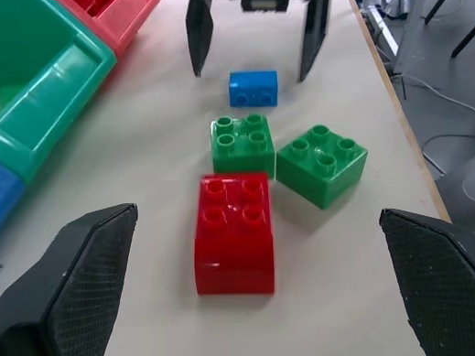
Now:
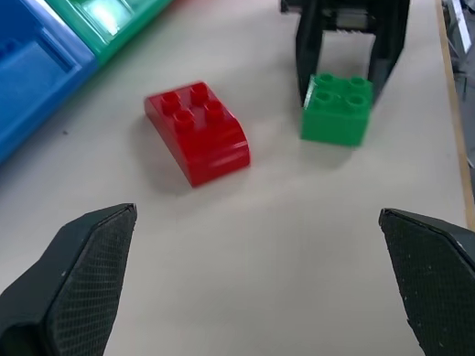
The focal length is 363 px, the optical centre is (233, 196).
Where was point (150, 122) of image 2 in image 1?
hidden
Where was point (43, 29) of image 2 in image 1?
out of view
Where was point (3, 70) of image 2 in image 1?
out of view
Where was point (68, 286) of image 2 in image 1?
on the gripper
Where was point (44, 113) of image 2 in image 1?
out of view
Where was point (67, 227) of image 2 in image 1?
on the gripper
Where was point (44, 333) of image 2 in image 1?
on the gripper
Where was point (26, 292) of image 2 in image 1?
on the gripper
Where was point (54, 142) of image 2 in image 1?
out of view
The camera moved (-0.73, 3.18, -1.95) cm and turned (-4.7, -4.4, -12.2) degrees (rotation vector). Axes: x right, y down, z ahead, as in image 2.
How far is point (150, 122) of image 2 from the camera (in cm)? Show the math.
Match in image 1: hidden, so can't triangulate
Depth by eye ≈ 20.3 cm
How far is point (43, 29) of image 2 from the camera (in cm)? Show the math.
Match in image 1: out of view, so can't triangulate
Depth by eye ≈ 16.8 cm
